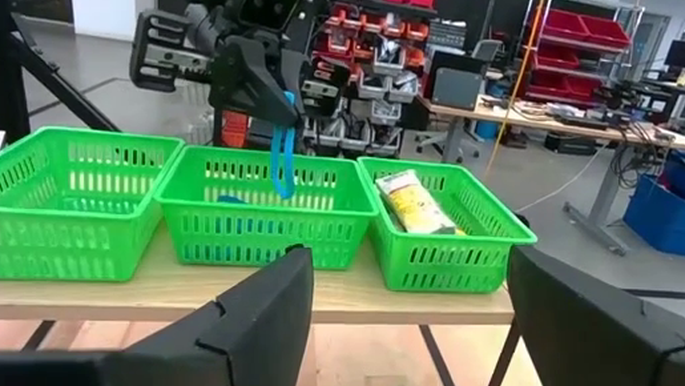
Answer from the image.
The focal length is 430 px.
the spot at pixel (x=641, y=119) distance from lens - 2.867 m
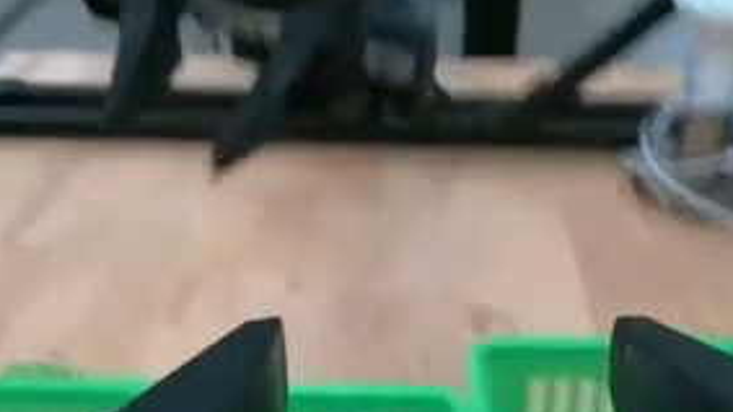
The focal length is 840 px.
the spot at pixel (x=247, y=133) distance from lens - 0.347 m
